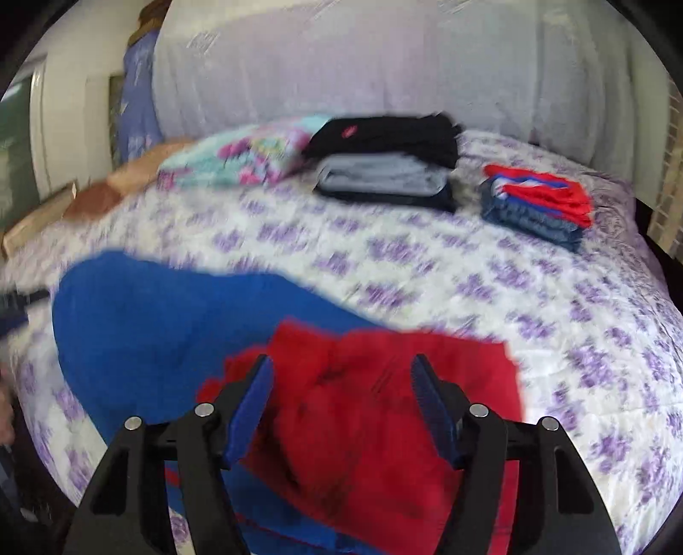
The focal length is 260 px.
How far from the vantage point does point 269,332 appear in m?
0.189

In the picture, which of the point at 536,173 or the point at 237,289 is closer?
the point at 237,289

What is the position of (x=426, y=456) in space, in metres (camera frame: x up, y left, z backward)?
(-0.089, -0.044, -0.116)

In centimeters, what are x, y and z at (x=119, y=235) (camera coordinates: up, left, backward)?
(11.2, 44.3, -37.1)

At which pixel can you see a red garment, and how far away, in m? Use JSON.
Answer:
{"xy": [384, 397], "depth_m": 0.141}

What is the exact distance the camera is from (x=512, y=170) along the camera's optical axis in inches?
16.83

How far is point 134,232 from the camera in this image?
37.8 cm

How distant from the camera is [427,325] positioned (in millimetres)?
224

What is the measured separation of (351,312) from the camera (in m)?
0.206

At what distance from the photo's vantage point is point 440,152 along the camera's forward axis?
1.273 ft

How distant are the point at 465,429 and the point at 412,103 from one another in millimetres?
863

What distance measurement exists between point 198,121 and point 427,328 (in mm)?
1199

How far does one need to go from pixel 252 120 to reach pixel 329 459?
107.3 cm

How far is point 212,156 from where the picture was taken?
0.518m

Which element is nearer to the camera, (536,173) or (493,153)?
(536,173)

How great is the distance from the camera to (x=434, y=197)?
1.441ft

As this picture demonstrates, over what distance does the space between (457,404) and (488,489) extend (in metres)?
0.037

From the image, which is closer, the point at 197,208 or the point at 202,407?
the point at 202,407

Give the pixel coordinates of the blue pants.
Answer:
[150, 325]
